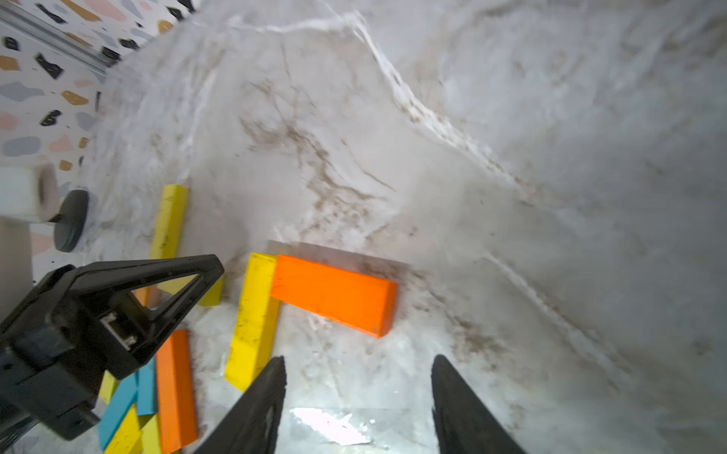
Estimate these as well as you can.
**Sideways distance, fingertips to the orange block at (178, 417)?**
Left: 15.2 cm.

**What's the depth of the yellow-green block at (170, 218) in this frame?**
27.9 cm.

**What is the Euclidean distance from the gripper fingertips to the yellow block at (251, 349)?**
12.0 cm.

**Using the camera on the wrist, should the hand be nudged up or down to point right at the orange block at (178, 417)?**
Down.

**The yellow-green block at (170, 218) sits on which side of the fingers, left or right?**
Left.

**How far across, left or right, is the deep-orange block at (354, 298) from the jaws?**
Left: 0.3 cm.

